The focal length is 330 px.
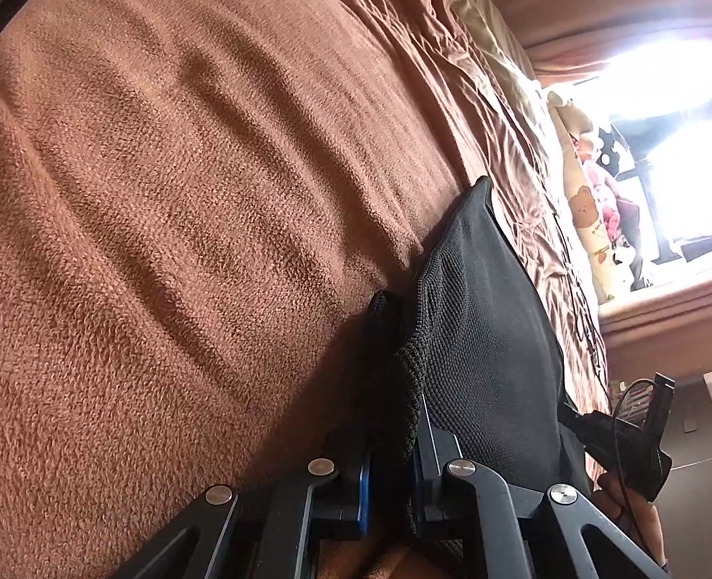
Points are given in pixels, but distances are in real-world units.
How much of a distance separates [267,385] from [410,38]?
1.760ft

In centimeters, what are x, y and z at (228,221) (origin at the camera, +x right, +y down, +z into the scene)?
(-4.2, -2.3, 10.3)

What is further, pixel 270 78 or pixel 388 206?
pixel 388 206

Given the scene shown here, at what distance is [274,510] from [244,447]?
0.029 meters

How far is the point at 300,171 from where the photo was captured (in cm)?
13.5

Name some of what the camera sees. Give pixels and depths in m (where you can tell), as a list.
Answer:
- bear-print pillow [588,211]: 1.316 m
- bright window [699,168]

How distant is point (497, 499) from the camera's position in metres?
0.056

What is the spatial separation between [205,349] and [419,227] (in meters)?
0.149

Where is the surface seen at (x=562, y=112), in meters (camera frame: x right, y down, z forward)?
(0.920, -0.845, 1.154)

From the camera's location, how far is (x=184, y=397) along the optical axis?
7.5 centimetres

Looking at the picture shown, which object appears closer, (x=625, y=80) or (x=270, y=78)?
(x=270, y=78)

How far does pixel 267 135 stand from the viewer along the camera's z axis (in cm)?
12.5

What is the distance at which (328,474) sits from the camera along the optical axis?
2.81 inches

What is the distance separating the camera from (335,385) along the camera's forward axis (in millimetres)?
117

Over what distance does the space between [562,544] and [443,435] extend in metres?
0.050

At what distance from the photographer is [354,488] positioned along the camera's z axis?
0.069 metres

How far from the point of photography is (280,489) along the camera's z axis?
65 millimetres

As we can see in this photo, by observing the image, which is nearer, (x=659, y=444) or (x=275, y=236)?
(x=275, y=236)
